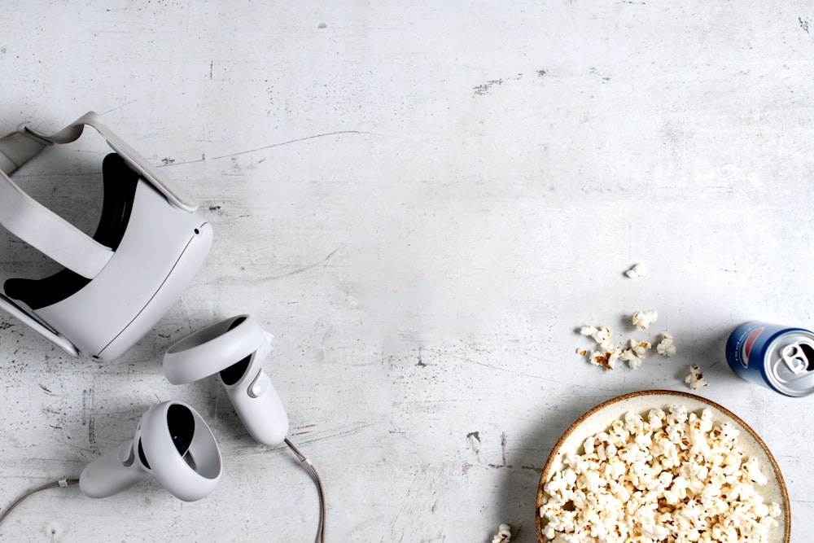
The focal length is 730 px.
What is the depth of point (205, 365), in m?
0.629
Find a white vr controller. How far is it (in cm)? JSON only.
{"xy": [160, 457], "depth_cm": 63.2}
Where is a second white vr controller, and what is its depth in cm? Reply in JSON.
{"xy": [235, 372], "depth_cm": 68.7}
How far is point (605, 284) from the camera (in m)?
0.747
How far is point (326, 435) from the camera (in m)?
0.742
